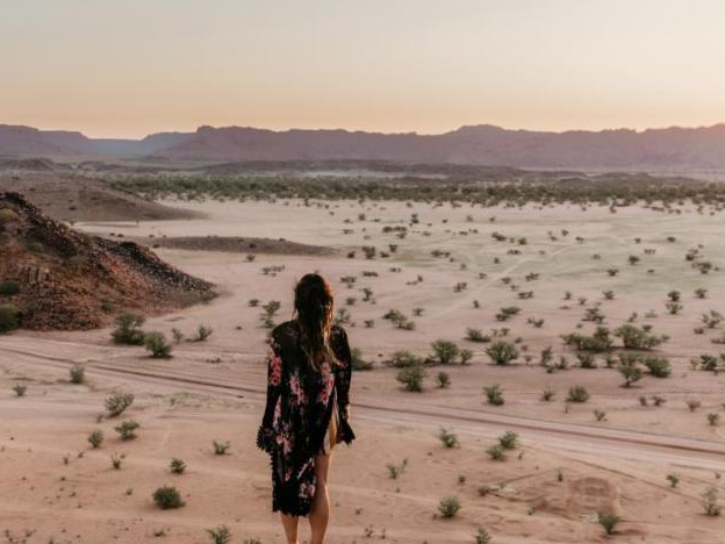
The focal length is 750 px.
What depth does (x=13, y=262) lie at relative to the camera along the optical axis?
22.8 m

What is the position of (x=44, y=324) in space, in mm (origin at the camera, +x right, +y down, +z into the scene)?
(-9132, 1514, 20877)

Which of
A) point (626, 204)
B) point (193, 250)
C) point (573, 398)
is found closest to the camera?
point (573, 398)

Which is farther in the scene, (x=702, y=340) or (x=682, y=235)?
(x=682, y=235)

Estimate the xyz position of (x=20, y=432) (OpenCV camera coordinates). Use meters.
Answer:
(-5.95, 2.78, 12.75)

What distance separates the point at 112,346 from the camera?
19.7 metres

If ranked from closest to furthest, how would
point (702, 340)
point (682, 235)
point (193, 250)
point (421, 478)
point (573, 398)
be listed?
point (421, 478), point (573, 398), point (702, 340), point (193, 250), point (682, 235)

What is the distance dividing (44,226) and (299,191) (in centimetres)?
5521

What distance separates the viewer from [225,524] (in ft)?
33.0

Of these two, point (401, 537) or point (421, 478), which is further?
point (421, 478)

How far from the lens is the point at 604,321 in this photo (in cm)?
2373

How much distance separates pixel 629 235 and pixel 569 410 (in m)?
33.4

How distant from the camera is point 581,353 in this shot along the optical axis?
63.9 feet

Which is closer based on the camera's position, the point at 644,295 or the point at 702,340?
the point at 702,340

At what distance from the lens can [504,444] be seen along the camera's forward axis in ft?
42.8

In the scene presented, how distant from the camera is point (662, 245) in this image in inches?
1635

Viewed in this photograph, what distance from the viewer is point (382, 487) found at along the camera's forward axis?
11521mm

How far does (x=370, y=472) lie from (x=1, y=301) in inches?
570

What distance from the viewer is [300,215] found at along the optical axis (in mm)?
56122

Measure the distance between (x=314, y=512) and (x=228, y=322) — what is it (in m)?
17.7

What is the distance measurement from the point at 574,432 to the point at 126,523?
828cm

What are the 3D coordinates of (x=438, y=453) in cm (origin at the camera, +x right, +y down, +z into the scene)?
(119, 296, 1292)

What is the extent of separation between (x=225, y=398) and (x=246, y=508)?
208 inches
